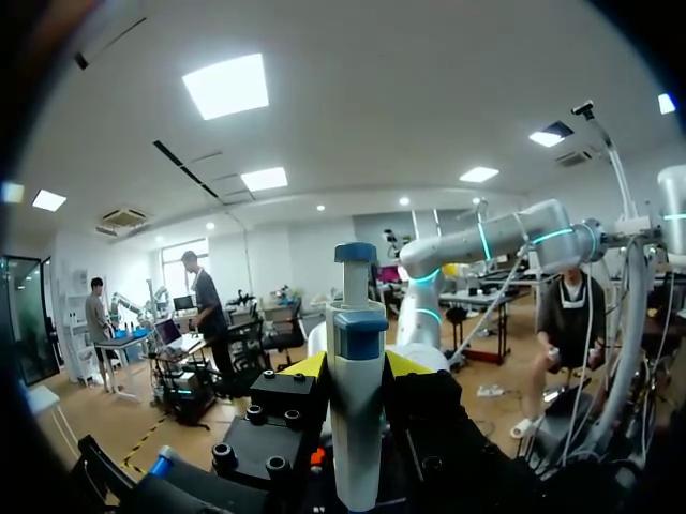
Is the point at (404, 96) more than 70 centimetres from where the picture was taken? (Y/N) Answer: Y.
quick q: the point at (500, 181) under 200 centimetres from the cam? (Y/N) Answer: N.
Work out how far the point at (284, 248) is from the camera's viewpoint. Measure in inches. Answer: 201.0
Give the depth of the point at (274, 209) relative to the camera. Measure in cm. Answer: 402.7
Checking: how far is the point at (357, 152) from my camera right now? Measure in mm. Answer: 2662
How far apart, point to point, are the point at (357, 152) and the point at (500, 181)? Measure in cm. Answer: 341.6
